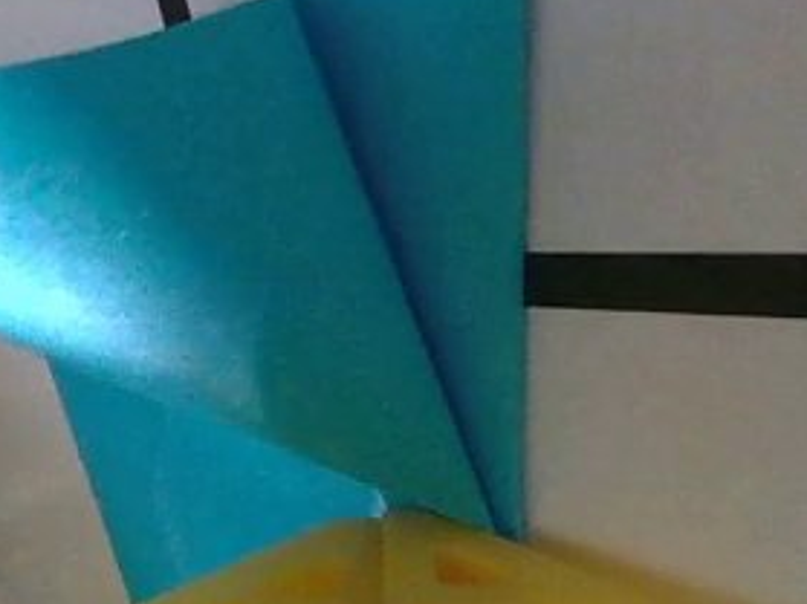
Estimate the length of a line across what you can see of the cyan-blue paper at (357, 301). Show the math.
Actual span ≈ 4.3 cm
Edge pixels: (188, 24), (496, 527)
Span in pixels = √((496 − 188)² + (527 − 24)²) = 590 px
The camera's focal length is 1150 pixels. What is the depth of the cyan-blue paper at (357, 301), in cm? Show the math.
Depth = focal length × actual span ÷ span in pixels = 1150 × 4.3 ÷ 590 = 8.4 cm
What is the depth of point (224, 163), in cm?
7.9
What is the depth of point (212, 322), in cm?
8.1
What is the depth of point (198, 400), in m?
0.085
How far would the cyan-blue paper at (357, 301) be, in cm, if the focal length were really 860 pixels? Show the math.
Depth = focal length × actual span ÷ span in pixels = 860 × 4.3 ÷ 590 = 6.3 cm
